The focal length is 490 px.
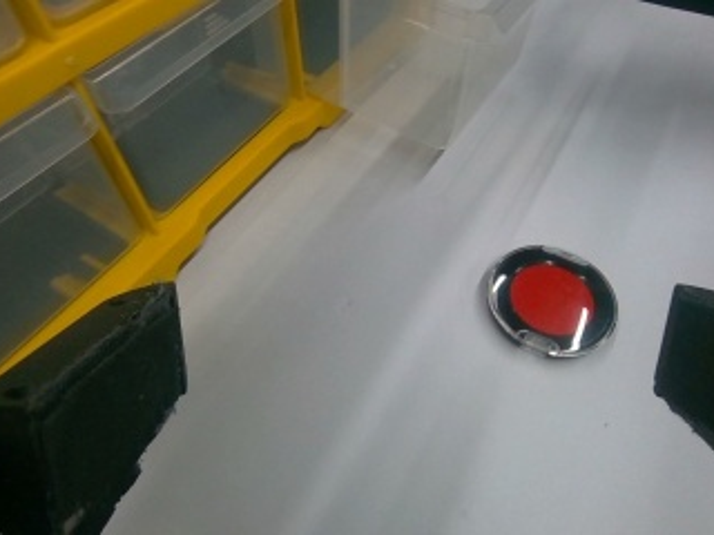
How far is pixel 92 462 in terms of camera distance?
0.063m

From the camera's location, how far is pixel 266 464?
200mm

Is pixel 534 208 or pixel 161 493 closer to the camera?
pixel 161 493

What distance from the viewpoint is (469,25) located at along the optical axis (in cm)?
20.8

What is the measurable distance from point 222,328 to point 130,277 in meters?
0.047

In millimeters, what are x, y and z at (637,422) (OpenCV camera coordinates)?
(123, 68, 206)

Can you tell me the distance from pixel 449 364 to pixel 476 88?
15.3 centimetres

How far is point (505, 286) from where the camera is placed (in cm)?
23.7

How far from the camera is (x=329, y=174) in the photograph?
294 mm

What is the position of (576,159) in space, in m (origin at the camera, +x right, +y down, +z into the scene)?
(0.139, -0.069, 0.300)

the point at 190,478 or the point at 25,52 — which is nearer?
the point at 25,52

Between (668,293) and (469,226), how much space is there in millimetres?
108

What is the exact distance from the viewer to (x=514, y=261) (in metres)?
0.244

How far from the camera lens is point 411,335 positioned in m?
0.232

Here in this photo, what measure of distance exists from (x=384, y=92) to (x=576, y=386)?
0.179 meters

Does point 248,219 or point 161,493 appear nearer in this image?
point 161,493

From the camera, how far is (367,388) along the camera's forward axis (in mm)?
217
